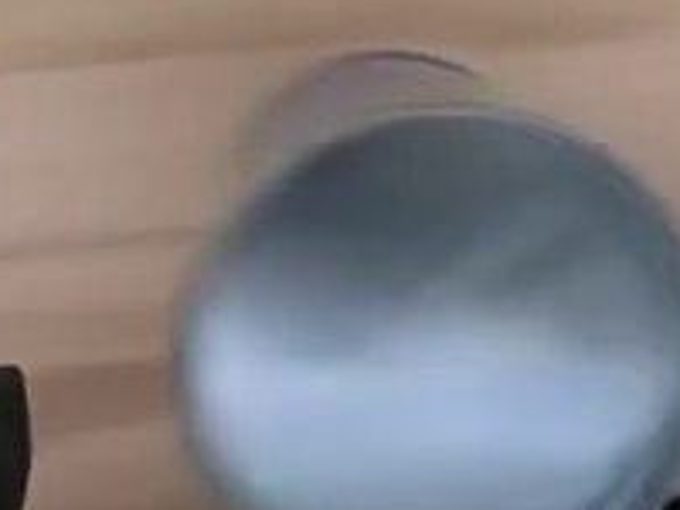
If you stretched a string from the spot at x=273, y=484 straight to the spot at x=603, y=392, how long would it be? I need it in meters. I'd say 0.045 m.
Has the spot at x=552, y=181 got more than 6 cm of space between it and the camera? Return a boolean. True
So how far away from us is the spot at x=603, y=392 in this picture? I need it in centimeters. The camera is 14.5 cm from the spot at x=603, y=392.
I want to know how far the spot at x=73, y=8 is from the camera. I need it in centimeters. Its depth is about 22.5 cm.
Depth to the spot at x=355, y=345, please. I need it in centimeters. Around 14.3 cm.
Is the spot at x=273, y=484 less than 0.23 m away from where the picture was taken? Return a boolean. True
